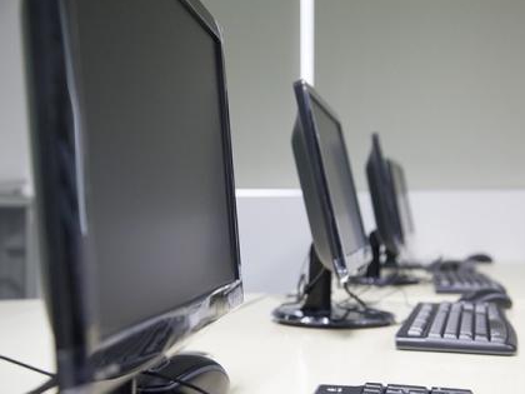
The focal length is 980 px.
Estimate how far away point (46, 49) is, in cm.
85.0
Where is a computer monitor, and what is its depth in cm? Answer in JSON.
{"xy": [326, 218], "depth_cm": 138.8}
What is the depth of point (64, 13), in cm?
85.8
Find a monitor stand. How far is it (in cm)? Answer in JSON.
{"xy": [325, 307], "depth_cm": 156.8}
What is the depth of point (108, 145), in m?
0.940
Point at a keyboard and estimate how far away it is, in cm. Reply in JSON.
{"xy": [458, 329], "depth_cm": 139.4}
